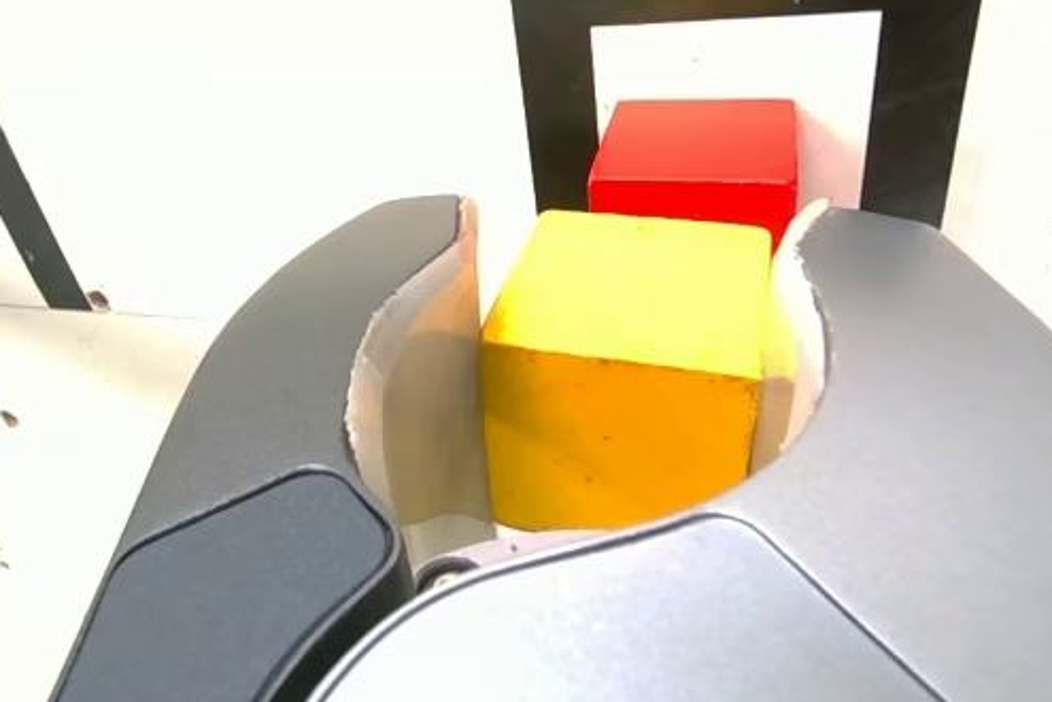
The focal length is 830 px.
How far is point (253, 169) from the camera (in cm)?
24.1
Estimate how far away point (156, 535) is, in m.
0.071
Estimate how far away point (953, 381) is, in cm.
7.3
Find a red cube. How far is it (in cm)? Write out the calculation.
Position in the image: (676, 158)
Opposite edges: (591, 174), (795, 174)
Size in pixels = 795 - 591 = 204 px
True size ≈ 3.8 cm
Distance = focal length · true size / size in pixels = 830 · 3.8 / 204 = 15.5 cm
